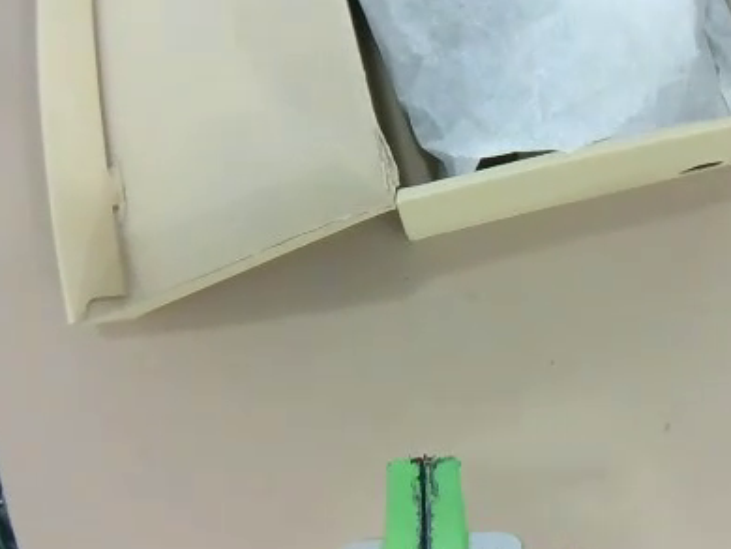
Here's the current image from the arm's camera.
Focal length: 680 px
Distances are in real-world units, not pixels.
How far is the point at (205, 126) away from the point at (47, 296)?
about 17.5 centimetres
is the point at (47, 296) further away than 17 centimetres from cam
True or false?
true
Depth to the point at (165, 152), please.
about 38.2 centimetres
